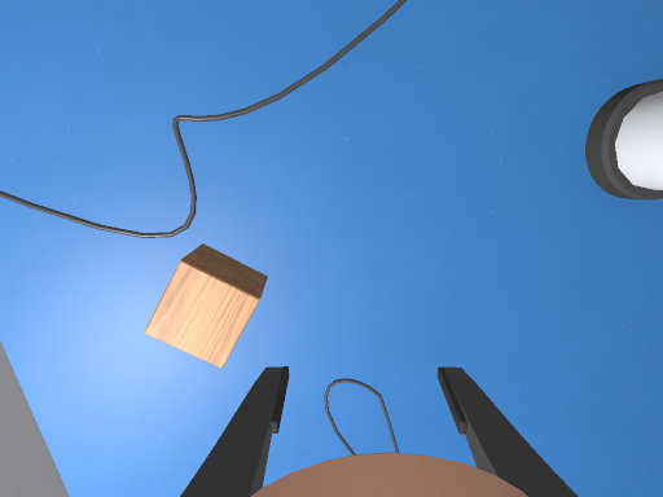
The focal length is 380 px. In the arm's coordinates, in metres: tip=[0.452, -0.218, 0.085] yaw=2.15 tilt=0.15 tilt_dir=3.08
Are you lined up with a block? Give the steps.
Block: at (207, 304)
Spot straight below the gripper: (333, 271)
Error right in the picture ≈ -0.088 m
Error up in the picture ≈ -0.006 m
Picture right, in the arm's axes = (cos(yaw), sin(yaw)) = (cos(2.15), sin(2.15)) = (-0.547, 0.837)
Picture up, in the arm's axes = (-sin(yaw), cos(yaw)) = (-0.837, -0.547)
Move = error right · picture right + error up · picture up = -0.088 · (-0.547, 0.837) + (-0.006) · (-0.837, -0.547) = (0.053, -0.070) m
Goal = tip + move = (0.452, -0.218) + (0.053, -0.070) = (0.505, -0.288) m
Length of the move = √(0.053² + (-0.070)²) = 0.088 m
Lined up (within 0.02 m)? 0.088 ≥ 0.02, so no
